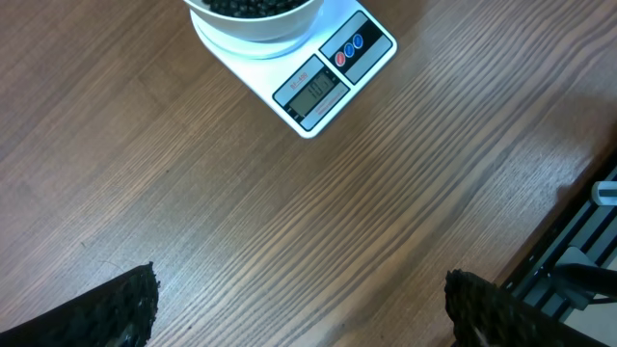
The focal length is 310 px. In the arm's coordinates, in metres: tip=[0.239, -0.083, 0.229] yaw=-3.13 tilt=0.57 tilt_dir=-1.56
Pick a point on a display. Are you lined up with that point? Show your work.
Display: pixel (320, 86)
Going straight down, the gripper lands at: (308, 231)
Error right in the image ≈ 0.011 m
Error up in the image ≈ 0.154 m
Image right, in the arm's axes = (cos(yaw), sin(yaw)) = (cos(-3.13), sin(-3.13)) = (-1.000, -0.012)
Image up, in the arm's axes = (-sin(yaw), cos(yaw)) = (0.012, -1.000)
Move = error right × image right + error up × image up = 0.011 × (-1.000, -0.012) + 0.154 × (0.012, -1.000) = (-0.009, -0.154) m
Target = tip + move = (0.239, -0.083) + (-0.009, -0.154) = (0.230, -0.237) m
Length of the move = √((-0.009)² + (-0.154)²) = 0.154 m
Lined up (within 0.02 m)? 0.154 ≥ 0.02, so no
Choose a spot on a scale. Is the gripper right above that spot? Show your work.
Scale: pixel (307, 70)
Going straight down, the gripper lands at: (308, 231)
Error right in the image ≈ -0.003 m
Error up in the image ≈ 0.170 m
Image right, in the arm's axes = (cos(yaw), sin(yaw)) = (cos(-3.13), sin(-3.13)) = (-1.000, -0.012)
Image up, in the arm's axes = (-sin(yaw), cos(yaw)) = (0.012, -1.000)
Move = error right × image right + error up × image up = -0.003 × (-1.000, -0.012) + 0.170 × (0.012, -1.000) = (0.005, -0.170) m
Target = tip + move = (0.239, -0.083) + (0.005, -0.170) = (0.244, -0.253) m
Length of the move = √(0.005² + (-0.170)²) = 0.170 m
Lined up (within 0.02 m)? 0.170 ≥ 0.02, so no
